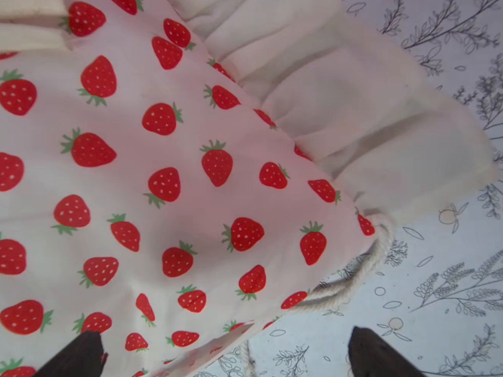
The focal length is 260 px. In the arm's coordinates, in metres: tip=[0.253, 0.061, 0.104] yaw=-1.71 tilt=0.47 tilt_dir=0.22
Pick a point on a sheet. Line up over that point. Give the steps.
Sheet: at (479, 293)
Spot straight below the gripper: (242, 298)
Offset right in the image ≈ 0.148 m
Offset up in the image ≈ -0.005 m
Image right, in the arm's axes = (cos(yaw), sin(yaw)) = (cos(-1.71), sin(-1.71)) = (-0.139, -0.990)
Image up, in the arm's axes = (-sin(yaw), cos(yaw)) = (0.990, -0.139)
Move = offset right × image right + offset up × image up = 0.148 × (-0.139, -0.990) + (-0.005) × (0.990, -0.139) = (-0.026, -0.146) m
New position = tip + move = (0.253, 0.061) + (-0.026, -0.146) = (0.227, -0.085) m
Length of the move = √((-0.026)² + (-0.146)²) = 0.148 m
Lined up to begin with (within 0.02 m)? 0.148 ≥ 0.02, so no
